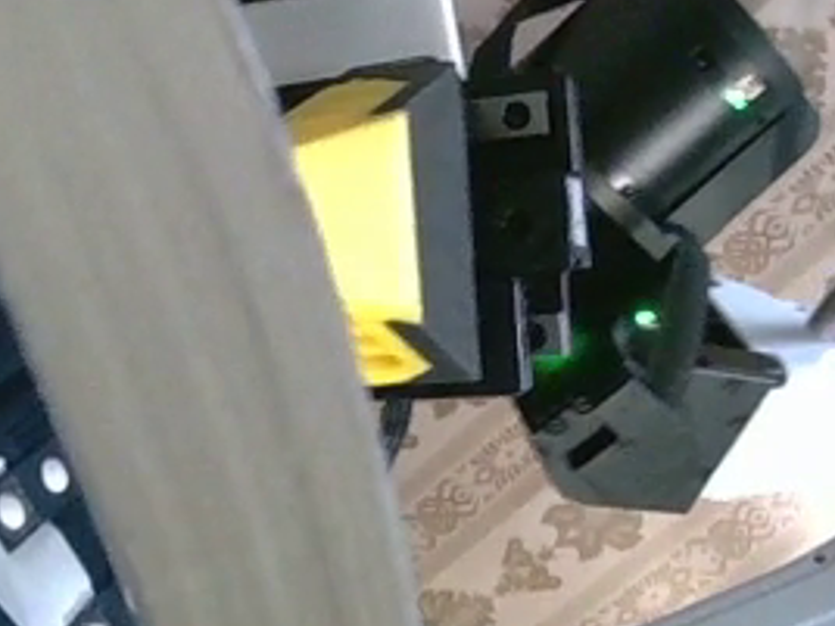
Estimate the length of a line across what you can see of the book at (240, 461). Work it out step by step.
True size: about 1.3 cm
Edges: (90, 508), (373, 420)
Apparent size = sqrt((373 - 90)^2 + (508 - 420)^2) = 296 px
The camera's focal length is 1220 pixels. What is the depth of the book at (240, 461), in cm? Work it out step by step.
Depth = focal length * true size / apparent size = 1220 * 1.3 / 296 = 5.4 cm
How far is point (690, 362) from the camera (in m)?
0.343
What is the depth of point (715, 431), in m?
0.361
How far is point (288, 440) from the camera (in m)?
0.052
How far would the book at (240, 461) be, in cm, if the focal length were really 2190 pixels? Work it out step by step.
Depth = focal length * true size / apparent size = 2190 * 1.3 / 296 = 9.6 cm
